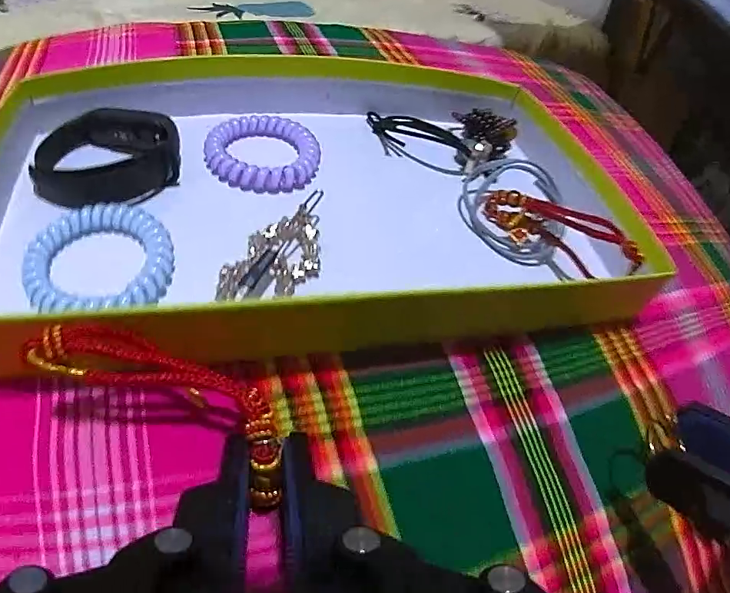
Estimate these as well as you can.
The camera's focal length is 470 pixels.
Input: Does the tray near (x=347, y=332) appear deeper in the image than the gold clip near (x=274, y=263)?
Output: No.
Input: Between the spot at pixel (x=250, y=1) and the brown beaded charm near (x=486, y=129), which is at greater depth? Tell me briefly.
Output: the spot at pixel (x=250, y=1)
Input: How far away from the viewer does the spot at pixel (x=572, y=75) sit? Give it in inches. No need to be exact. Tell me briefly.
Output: It's about 16 inches away.
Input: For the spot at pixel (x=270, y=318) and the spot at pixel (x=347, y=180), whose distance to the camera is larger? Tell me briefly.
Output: The farther one is the spot at pixel (x=347, y=180).
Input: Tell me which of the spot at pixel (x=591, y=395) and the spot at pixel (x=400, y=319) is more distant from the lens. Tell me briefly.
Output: The spot at pixel (x=591, y=395).
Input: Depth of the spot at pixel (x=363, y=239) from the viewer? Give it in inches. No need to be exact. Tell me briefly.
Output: About 7 inches from the camera.
